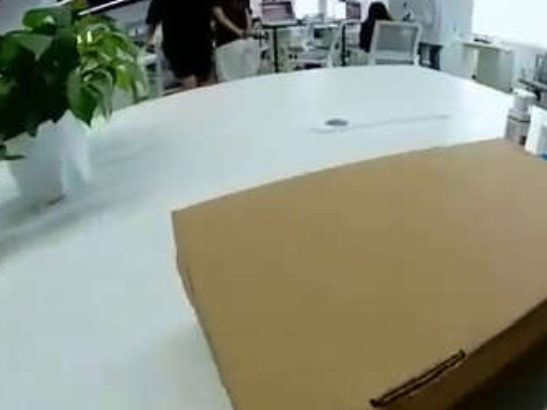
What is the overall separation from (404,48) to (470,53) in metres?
2.201

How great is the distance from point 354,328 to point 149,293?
0.218 m

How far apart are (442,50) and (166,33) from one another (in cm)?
301.5

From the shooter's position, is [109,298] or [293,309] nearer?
[293,309]

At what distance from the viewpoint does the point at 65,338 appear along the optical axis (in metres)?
0.248

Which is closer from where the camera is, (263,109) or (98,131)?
(263,109)

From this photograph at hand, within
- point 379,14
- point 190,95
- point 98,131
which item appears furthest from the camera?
point 379,14

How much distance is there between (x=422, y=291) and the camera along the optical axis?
126 millimetres

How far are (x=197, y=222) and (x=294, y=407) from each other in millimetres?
120

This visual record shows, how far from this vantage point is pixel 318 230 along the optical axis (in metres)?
0.168

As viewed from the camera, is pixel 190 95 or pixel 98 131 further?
pixel 190 95

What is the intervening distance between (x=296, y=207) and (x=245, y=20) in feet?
9.563

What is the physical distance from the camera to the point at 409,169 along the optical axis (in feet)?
0.697

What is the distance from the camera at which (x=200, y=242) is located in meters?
0.175

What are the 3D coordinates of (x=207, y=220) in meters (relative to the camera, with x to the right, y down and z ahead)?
(-0.036, 0.008, 0.190)

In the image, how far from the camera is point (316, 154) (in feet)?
1.603

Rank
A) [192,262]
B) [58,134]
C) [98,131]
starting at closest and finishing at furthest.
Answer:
1. [192,262]
2. [58,134]
3. [98,131]

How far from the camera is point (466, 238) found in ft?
0.496

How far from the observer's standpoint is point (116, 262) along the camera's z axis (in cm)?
32.9

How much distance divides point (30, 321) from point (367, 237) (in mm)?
318

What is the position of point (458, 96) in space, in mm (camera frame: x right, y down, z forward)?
(462, -305, 794)

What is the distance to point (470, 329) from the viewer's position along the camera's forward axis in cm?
10.7

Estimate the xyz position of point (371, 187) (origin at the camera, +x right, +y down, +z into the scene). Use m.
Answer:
(0.056, -0.011, 0.197)
